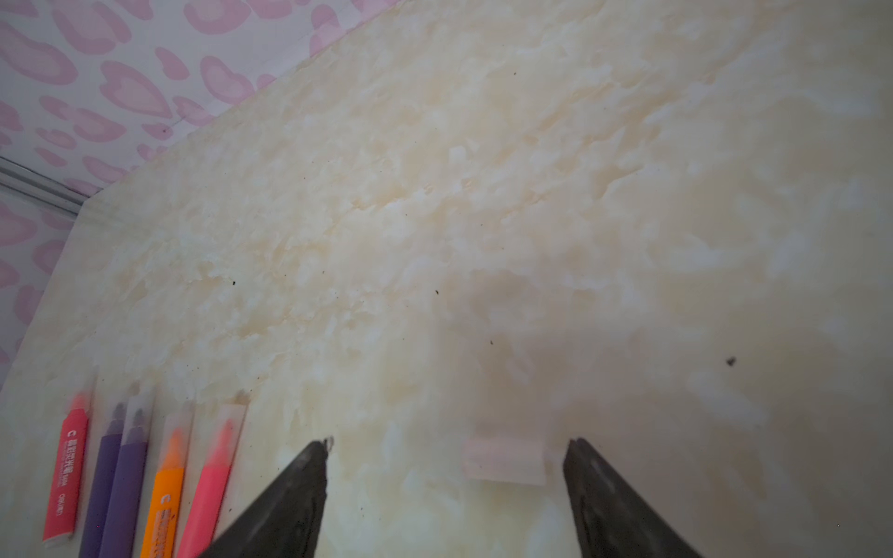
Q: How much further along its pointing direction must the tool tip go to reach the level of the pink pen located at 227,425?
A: 89 mm
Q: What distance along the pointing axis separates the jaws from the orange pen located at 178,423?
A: 109 mm
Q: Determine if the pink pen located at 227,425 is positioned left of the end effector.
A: yes
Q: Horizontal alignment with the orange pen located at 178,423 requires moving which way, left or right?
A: left
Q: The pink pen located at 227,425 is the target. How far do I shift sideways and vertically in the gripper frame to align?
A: left: 146 mm, down: 91 mm
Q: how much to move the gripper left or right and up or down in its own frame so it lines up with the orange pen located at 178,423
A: left: 203 mm, down: 113 mm
